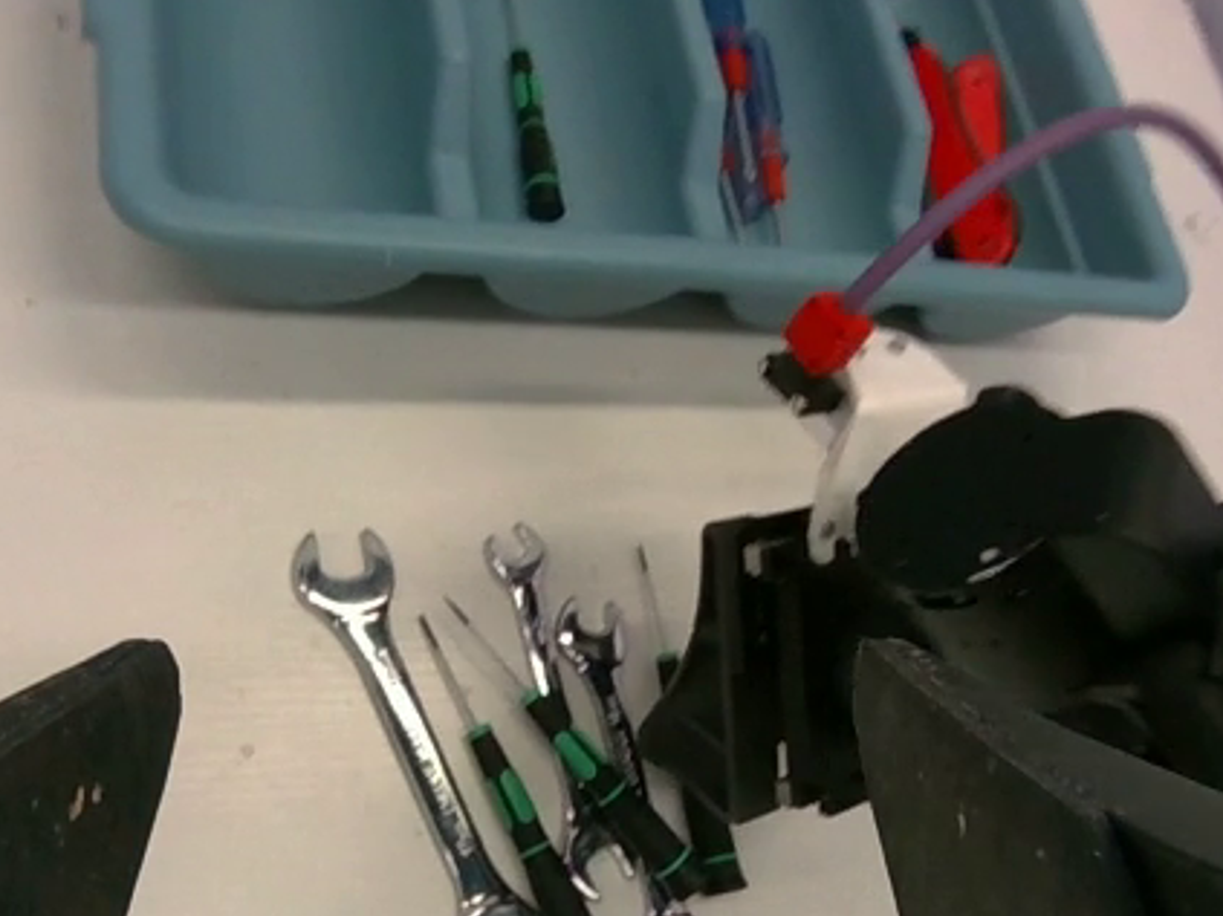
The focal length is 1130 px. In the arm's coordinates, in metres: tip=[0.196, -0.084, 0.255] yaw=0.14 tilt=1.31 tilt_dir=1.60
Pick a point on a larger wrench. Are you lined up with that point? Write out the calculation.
Larger wrench: pixel (354, 602)
Going straight down, the gripper lands at: (241, 878)
Error right in the image ≈ 0.031 m
Error up in the image ≈ 0.101 m
Image right, in the arm's axes = (cos(yaw), sin(yaw)) = (cos(0.14), sin(0.14)) = (0.990, 0.140)
Image up, in the arm's axes = (-sin(yaw), cos(yaw)) = (-0.140, 0.990)
Move = error right × image right + error up × image up = 0.031 × (0.990, 0.140) + 0.101 × (-0.140, 0.990) = (0.017, 0.104) m
New position = tip + move = (0.196, -0.084) + (0.017, 0.104) = (0.213, 0.020) m
Distance to move = √(0.017² + 0.104²) = 0.105 m
Lined up (within 0.02 m)? 0.105 ≥ 0.02, so no
